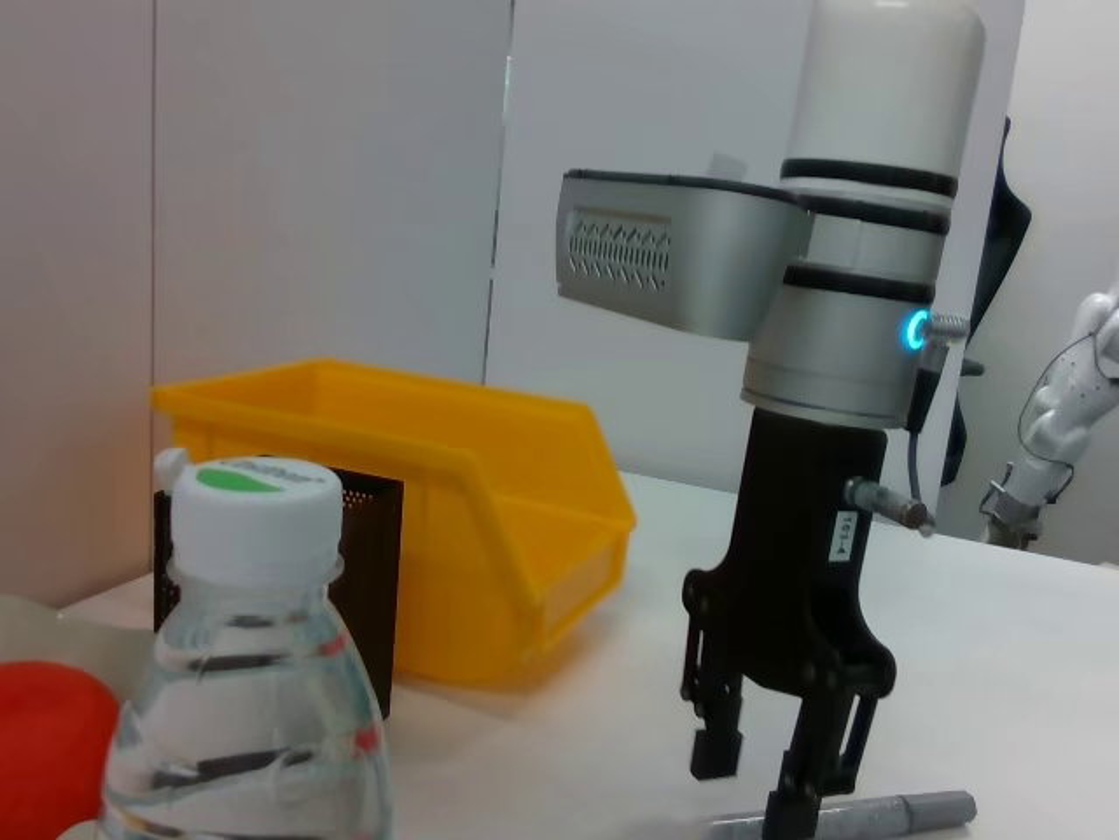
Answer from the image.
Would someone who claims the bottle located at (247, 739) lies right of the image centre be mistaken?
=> yes
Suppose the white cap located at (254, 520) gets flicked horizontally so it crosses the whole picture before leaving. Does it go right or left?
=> right
